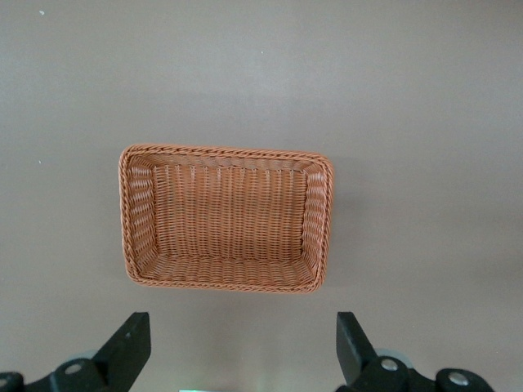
(1) Figure out the distance from the fingertips to the brown wicker basket near [224, 218].
Solution: 42.4 cm.
